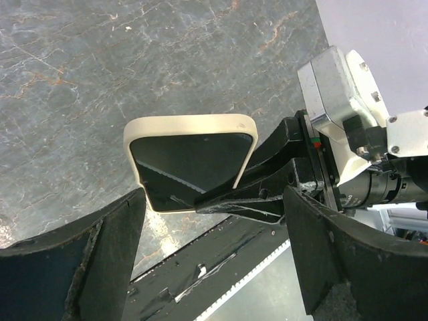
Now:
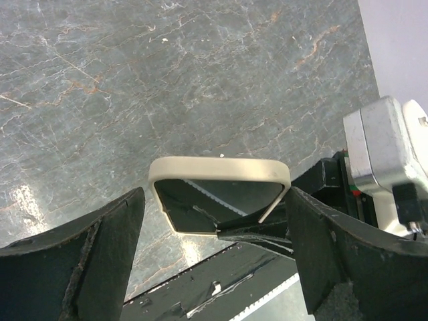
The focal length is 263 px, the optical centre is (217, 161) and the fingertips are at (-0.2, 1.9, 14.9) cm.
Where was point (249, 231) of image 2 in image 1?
[225, 198]
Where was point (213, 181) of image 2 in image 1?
[185, 139]
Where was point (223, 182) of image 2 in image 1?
[195, 138]
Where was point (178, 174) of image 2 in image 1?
[151, 133]
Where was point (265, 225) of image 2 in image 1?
[239, 190]
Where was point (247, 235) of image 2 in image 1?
[223, 202]
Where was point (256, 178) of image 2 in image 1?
[225, 130]
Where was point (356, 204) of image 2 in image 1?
[318, 154]
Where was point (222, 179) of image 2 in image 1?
[193, 134]
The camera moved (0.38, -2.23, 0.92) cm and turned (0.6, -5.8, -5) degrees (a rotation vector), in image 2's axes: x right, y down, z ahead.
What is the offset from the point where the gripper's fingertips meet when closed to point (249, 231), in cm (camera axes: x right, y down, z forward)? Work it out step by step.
Same point in image 1: (225, 198)
Lens distortion: small
Without the rotation = (225, 198) rotated by (-0.6, 5.8, 5) degrees = (248, 203)
Parallax in y = 203 - 231 = -28 px
Pixels from centre = 203 - 161 = 42 px
Depth = (focal length · move down - pixels from centre · move ahead) / parallax = (263 · (-2.23) - 42 · 0.92) / (-28) = (-586.49 - 38.64) / (-28) = -625.13 / (-28) = 22.3 cm
Right of the camera = (x - centre x) · depth / focal length = (249 - 217) · 22.3 / 263 = 2.7 cm
Down from the camera = (y - centre y) · depth / focal length = (231 - 161) · 22.3 / 263 = 5.9 cm
From the fingertips = (right, down, depth) - fingertips = (2.7, 5.9, 22.3) - (-0.2, 1.9, 14.9) = (2.9, 4.0, 7.4) cm
Between the fingers? no
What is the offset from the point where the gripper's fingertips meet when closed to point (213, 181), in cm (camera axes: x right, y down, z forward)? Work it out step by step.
Same point in image 1: (185, 139)
Lens distortion: small
Without the rotation = (185, 139) rotated by (-0.6, 5.8, 5) degrees = (214, 140)
Parallax in y = 140 - 181 = -41 px
Pixels from centre = 140 - 161 = -21 px
Depth = (focal length · move down - pixels from centre · move ahead) / parallax = (263 · (-2.23) - (-21) · 0.92) / (-41) = (-586.49 - (-19.32)) / (-41) = -567.17 / (-41) = 13.8 cm
Right of the camera = (x - centre x) · depth / focal length = (213 - 217) · 13.8 / 263 = -0.2 cm
Down from the camera = (y - centre y) · depth / focal length = (181 - 161) · 13.8 / 263 = 1.0 cm
From the fingertips = (right, down, depth) - fingertips = (-0.2, 1.0, 13.8) - (-0.2, 1.9, 14.9) = (0.0, -0.9, -1.1) cm
Between the fingers? maybe
